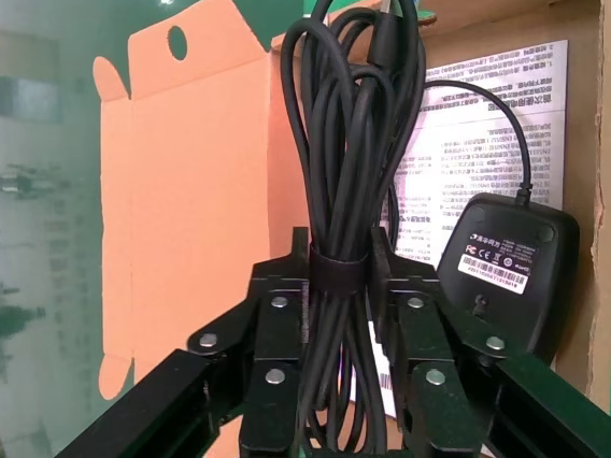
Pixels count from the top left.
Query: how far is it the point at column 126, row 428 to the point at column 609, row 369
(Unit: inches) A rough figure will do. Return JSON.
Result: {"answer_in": 8}
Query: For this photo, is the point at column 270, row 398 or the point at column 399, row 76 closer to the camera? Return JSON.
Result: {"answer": "point at column 270, row 398"}
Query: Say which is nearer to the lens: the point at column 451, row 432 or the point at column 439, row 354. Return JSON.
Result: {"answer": "point at column 451, row 432"}
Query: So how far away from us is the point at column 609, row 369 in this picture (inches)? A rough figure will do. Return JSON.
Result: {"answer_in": 8}
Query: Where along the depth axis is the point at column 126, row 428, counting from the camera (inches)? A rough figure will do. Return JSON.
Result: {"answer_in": 3}
